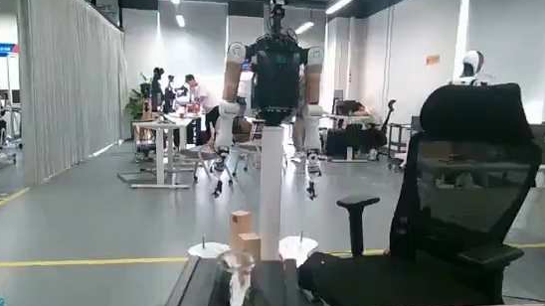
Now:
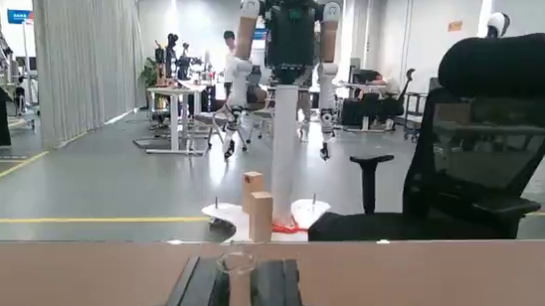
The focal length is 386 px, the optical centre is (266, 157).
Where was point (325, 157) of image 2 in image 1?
[312, 196]
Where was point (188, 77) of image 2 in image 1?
[173, 110]
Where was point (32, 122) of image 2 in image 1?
[13, 156]
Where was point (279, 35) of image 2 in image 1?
[265, 78]
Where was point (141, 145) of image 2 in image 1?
[126, 179]
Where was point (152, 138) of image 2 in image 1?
[137, 172]
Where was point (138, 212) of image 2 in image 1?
[123, 252]
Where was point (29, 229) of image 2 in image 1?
[9, 274]
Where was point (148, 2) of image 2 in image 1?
[134, 35]
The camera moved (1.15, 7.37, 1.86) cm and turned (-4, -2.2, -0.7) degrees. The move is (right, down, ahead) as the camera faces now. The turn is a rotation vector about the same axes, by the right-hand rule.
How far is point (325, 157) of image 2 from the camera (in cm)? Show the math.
In image 1: (312, 196)
Lens distortion: small
Corrected for the turn = (312, 196) rotated by (4, 2.2, 0.7) degrees = (327, 170)
Disparity in y = 170 − 157 = 13 px
Pixels from centre = 170 − 157 = 13 px
Depth = (focal length × move down − pixels from centre × move ahead) / disparity = (386 × 7.37 − 13 × 1.86) / 13 = (2844.82 − 24.18) / 13 = 2820.64 / 13 = 217.0 cm
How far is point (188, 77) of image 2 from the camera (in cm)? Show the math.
In image 1: (173, 110)
Lens distortion: small
Corrected for the turn = (173, 110) rotated by (4, 2.2, 0.7) degrees = (188, 82)
Disparity in y = 82 − 77 = 5 px, too small to triangulate
Depth by eye ≈ 587.7 cm
